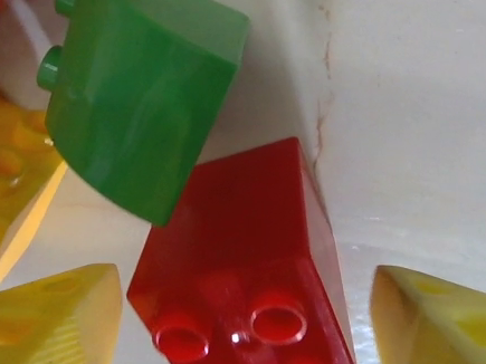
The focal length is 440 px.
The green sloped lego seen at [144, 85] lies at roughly 6.4 cm from the camera.
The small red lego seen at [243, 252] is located 2.8 cm from the end effector's fingertips.
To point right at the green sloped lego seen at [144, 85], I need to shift 1.5 cm to the left and 4.9 cm up.
